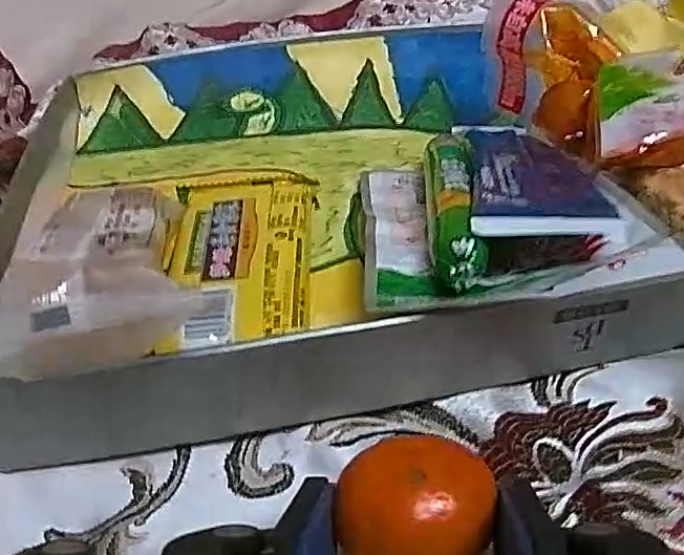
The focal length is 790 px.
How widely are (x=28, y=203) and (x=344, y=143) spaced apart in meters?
0.152

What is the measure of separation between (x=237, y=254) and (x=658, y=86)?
0.163 m

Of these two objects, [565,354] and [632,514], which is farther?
[565,354]

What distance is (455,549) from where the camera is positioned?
136 millimetres

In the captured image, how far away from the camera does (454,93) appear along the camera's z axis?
407 mm

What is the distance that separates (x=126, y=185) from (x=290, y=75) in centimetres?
11.2

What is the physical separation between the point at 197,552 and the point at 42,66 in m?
0.399

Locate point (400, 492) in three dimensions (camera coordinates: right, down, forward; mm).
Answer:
(10, 39, 139)

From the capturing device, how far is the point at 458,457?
0.146 meters

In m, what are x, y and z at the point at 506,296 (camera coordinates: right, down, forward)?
(0.045, 0.005, 0.211)

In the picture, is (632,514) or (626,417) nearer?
(632,514)

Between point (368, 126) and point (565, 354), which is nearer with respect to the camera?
point (565, 354)

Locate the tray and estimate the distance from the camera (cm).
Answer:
[305,390], 21.3 cm

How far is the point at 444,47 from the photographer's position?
1.380 ft

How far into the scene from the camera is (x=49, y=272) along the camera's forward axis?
17.3 cm

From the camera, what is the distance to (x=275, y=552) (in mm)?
111

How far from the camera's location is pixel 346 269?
0.285m

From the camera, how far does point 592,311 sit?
215 millimetres
